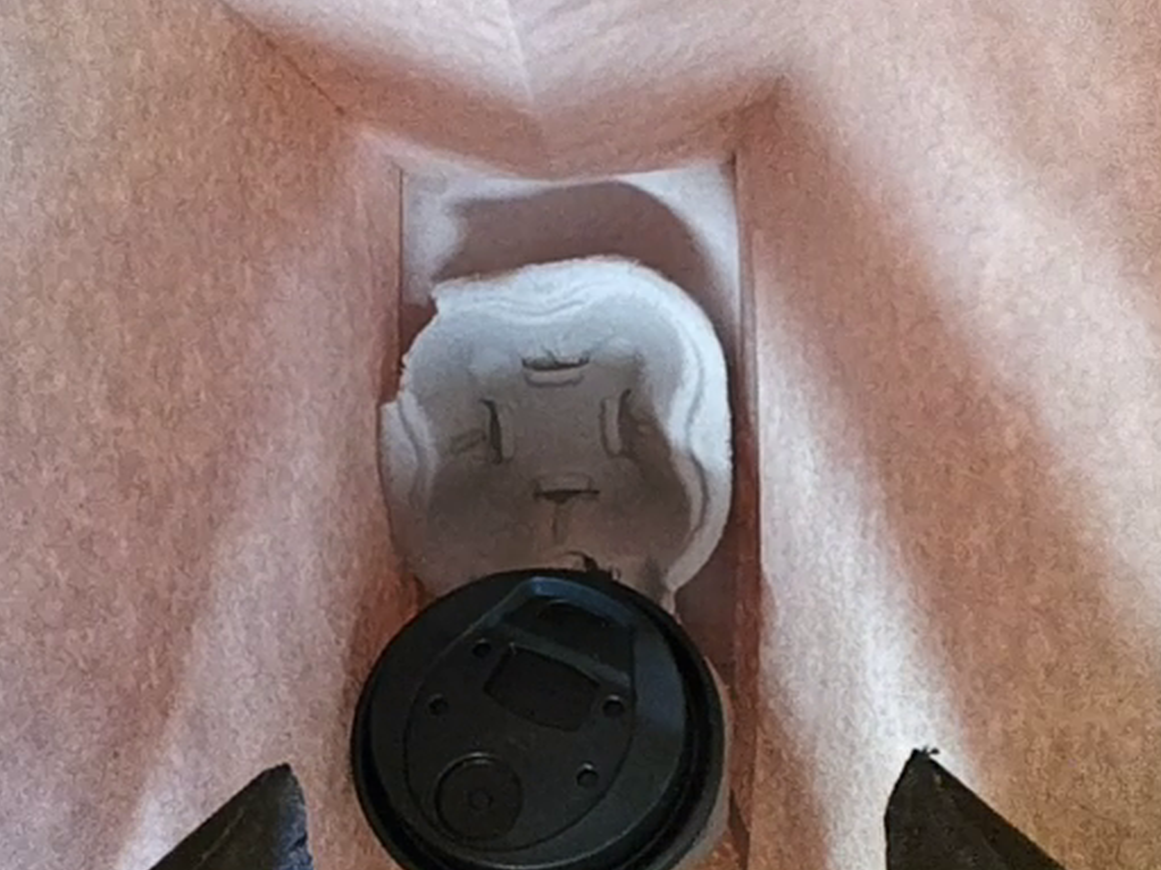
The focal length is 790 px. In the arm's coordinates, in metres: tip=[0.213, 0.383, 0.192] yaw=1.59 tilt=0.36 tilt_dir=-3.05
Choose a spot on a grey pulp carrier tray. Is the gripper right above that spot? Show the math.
Grey pulp carrier tray: pixel (564, 448)
Spot straight below the gripper: (604, 622)
Offset right in the image ≈ -0.012 m
Offset up in the image ≈ 0.028 m
Image right, in the arm's axes = (cos(yaw), sin(yaw)) = (cos(1.59), sin(1.59)) = (-0.019, 1.000)
Image up, in the arm's axes = (-sin(yaw), cos(yaw)) = (-1.000, -0.019)
Move = offset right × image right + offset up × image up = -0.012 × (-0.019, 1.000) + 0.028 × (-1.000, -0.019) = (-0.028, -0.013) m
Goal = tip + move = (0.213, 0.383) + (-0.028, -0.013) = (0.185, 0.370) m
Length of the move = √((-0.028)² + (-0.013)²) = 0.031 m
Lined up (within 0.02 m)? 0.031 ≥ 0.02, so no
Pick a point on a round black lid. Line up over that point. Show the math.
Round black lid: pixel (539, 739)
Spot straight below the gripper: (604, 622)
Offset right in the image ≈ -0.013 m
Offset up in the image ≈ -0.023 m
Image right, in the arm's axes = (cos(yaw), sin(yaw)) = (cos(1.59), sin(1.59)) = (-0.019, 1.000)
Image up, in the arm's axes = (-sin(yaw), cos(yaw)) = (-1.000, -0.019)
Move = offset right × image right + offset up × image up = -0.013 × (-0.019, 1.000) + (-0.023) × (-1.000, -0.019) = (0.023, -0.013) m
Goal = tip + move = (0.213, 0.383) + (0.023, -0.013) = (0.236, 0.370) m
Length of the move = √(0.023² + (-0.013)²) = 0.026 m
Lined up before the move (within 0.02 m)? 0.026 ≥ 0.02, so no
